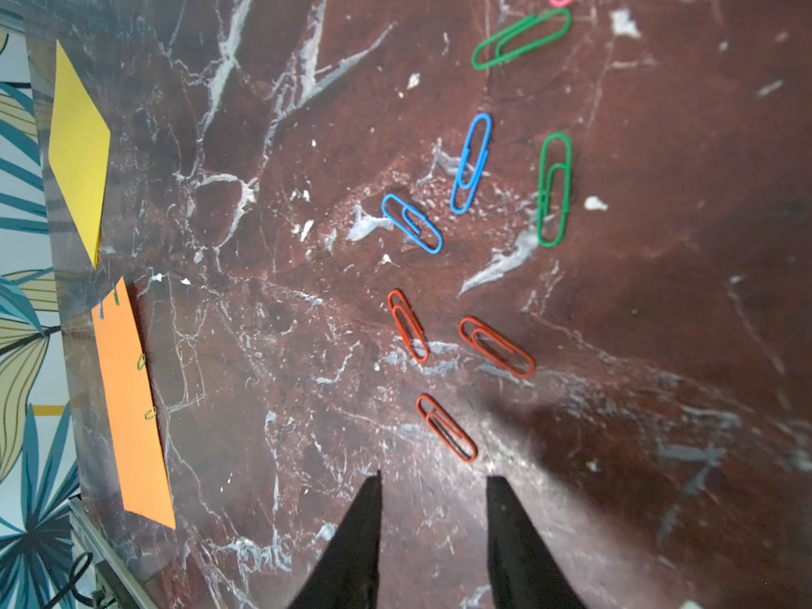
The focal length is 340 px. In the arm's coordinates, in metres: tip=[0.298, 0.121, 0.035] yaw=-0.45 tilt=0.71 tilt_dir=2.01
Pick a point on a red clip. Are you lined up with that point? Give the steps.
Red clip: at (446, 428)
Where the gripper would land if lowered vertically: (478, 455)
Offset right in the image: about -0.013 m
Offset up in the image: about 0.006 m
Image right, in the arm's axes = (cos(yaw), sin(yaw)) = (cos(-0.45), sin(-0.45)) = (0.900, -0.435)
Image up, in the arm's axes = (-sin(yaw), cos(yaw)) = (0.435, 0.900)
Move = offset right * image right + offset up * image up = -0.013 * (0.900, -0.435) + 0.006 * (0.435, 0.900) = (-0.009, 0.011) m
New position = tip + move = (0.298, 0.121) + (-0.009, 0.011) = (0.289, 0.132) m
Length of the move = sqrt((-0.009)^2 + 0.011^2) = 0.014 m
Lined up (within 0.02 m)? 0.014 < 0.02, so yes
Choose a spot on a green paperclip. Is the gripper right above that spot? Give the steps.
Green paperclip: at (528, 22)
Where the gripper would land if lowered vertically: (478, 455)
Offset right in the image: about 0.018 m
Offset up in the image: about 0.124 m
Image right, in the arm's axes = (cos(yaw), sin(yaw)) = (cos(-0.45), sin(-0.45)) = (0.900, -0.435)
Image up, in the arm's axes = (-sin(yaw), cos(yaw)) = (0.435, 0.900)
Move = offset right * image right + offset up * image up = 0.018 * (0.900, -0.435) + 0.124 * (0.435, 0.900) = (0.070, 0.104) m
New position = tip + move = (0.298, 0.121) + (0.070, 0.104) = (0.368, 0.225) m
Length of the move = sqrt(0.070^2 + 0.104^2) = 0.125 m
Lined up (within 0.02 m)? 0.125 >= 0.02, so no
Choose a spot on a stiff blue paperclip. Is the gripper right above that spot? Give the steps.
Stiff blue paperclip: at (483, 117)
Where the gripper would land if lowered vertically: (478, 455)
Offset right in the image: about 0.003 m
Offset up in the image: about 0.104 m
Image right, in the arm's axes = (cos(yaw), sin(yaw)) = (cos(-0.45), sin(-0.45)) = (0.900, -0.435)
Image up, in the arm's axes = (-sin(yaw), cos(yaw)) = (0.435, 0.900)
Move = offset right * image right + offset up * image up = 0.003 * (0.900, -0.435) + 0.104 * (0.435, 0.900) = (0.048, 0.092) m
New position = tip + move = (0.298, 0.121) + (0.048, 0.092) = (0.346, 0.213) m
Length of the move = sqrt(0.048^2 + 0.092^2) = 0.104 m
Lined up (within 0.02 m)? 0.104 >= 0.02, so no
